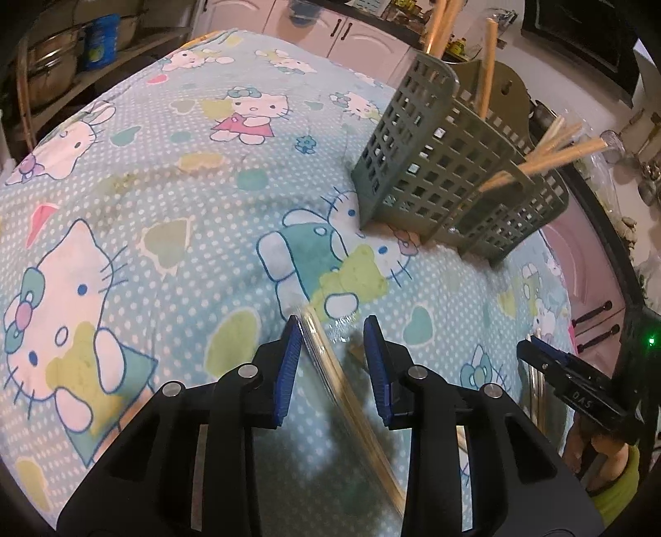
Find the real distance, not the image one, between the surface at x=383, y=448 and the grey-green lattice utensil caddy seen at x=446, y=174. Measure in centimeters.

About 16.4 cm, straight-line.

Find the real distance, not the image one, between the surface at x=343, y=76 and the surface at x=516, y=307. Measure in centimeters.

About 45.1 cm, straight-line.

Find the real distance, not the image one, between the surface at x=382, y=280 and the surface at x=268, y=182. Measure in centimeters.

About 9.8 cm, straight-line.

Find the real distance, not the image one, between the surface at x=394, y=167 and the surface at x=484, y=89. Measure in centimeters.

About 10.6 cm, straight-line.

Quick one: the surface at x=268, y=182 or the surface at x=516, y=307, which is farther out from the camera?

The surface at x=516, y=307 is further.

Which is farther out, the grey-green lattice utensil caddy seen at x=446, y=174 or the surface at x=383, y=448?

The grey-green lattice utensil caddy seen at x=446, y=174, it's more distant.

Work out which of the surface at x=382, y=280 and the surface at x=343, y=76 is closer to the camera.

The surface at x=382, y=280.

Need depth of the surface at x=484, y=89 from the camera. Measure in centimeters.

It's about 13.1 cm away.

